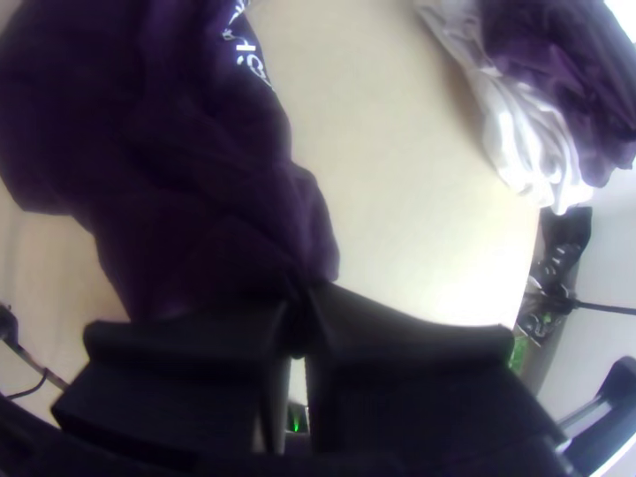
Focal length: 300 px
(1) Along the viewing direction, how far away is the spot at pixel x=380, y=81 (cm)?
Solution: 28.9 centimeters
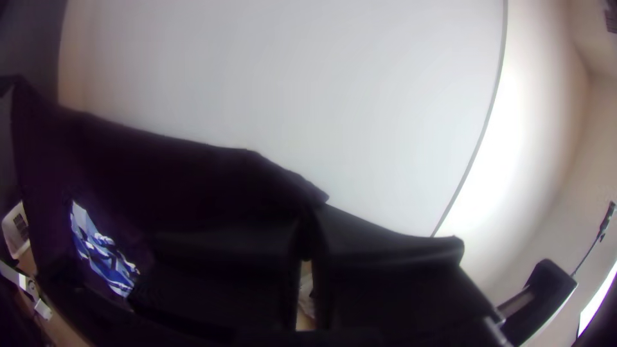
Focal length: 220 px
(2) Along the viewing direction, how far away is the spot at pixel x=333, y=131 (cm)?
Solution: 65.4 centimeters
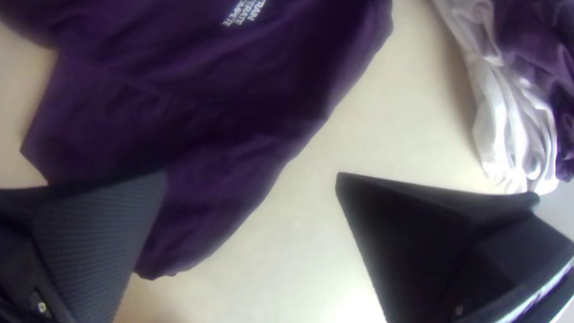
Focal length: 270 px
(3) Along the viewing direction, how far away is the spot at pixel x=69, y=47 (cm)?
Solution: 17.7 centimeters
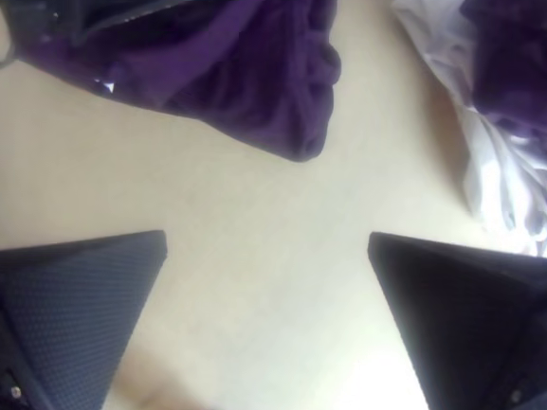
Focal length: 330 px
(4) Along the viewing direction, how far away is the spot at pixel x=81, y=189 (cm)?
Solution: 28.4 centimeters
